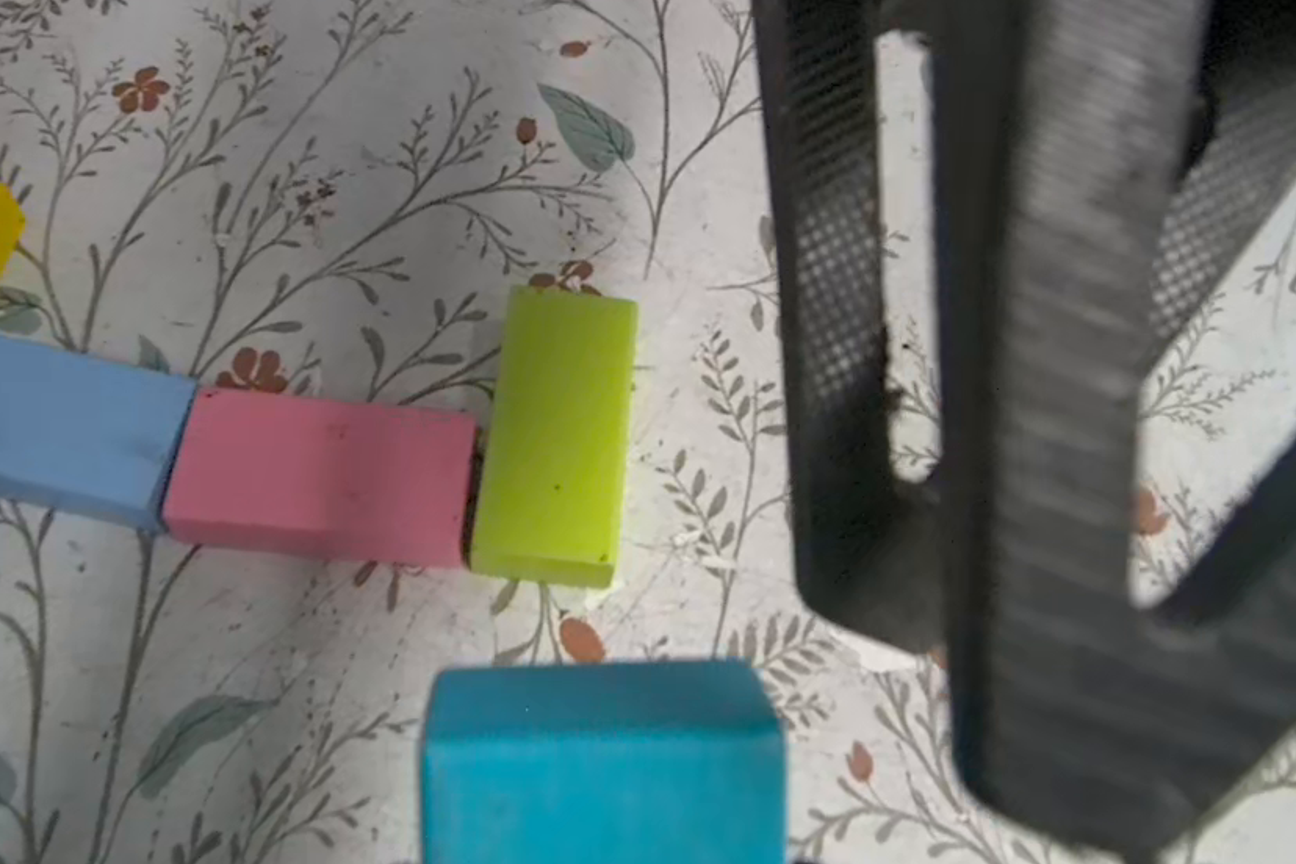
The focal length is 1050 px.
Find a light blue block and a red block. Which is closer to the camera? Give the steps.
Light blue block: pixel (606, 783), depth ~ 8.3 cm
Red block: pixel (304, 476), depth ~ 21.8 cm
Comparison: 8.3 < 21.8
Closer to the camera: light blue block
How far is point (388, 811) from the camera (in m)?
0.203
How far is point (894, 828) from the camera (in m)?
0.208
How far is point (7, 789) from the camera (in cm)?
20.0
